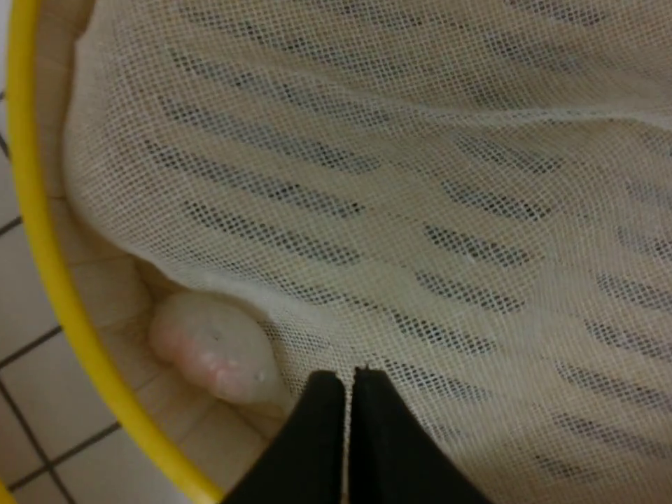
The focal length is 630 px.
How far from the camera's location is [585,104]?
0.183 metres

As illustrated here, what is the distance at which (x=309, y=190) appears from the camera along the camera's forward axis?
18.1 cm

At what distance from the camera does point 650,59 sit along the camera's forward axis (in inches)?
7.23

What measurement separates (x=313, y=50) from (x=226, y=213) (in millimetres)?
52

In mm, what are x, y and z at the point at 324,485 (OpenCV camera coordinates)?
(-1, 29, 78)

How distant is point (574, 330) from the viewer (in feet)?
0.599

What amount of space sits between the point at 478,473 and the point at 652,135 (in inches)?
4.31

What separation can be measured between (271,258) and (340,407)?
3.37 inches

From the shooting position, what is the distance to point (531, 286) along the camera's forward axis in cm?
18.1

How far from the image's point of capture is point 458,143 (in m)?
0.183

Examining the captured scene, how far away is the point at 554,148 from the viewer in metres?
0.182

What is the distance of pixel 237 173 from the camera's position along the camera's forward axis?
179mm

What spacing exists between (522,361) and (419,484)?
0.114m

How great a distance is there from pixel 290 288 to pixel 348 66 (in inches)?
2.56

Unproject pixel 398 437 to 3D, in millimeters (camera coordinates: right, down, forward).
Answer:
(9, 26, 89)

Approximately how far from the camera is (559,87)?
0.184 metres

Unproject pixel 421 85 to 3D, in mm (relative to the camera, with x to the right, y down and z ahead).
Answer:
(25, -48, 183)

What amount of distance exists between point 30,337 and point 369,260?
0.452ft
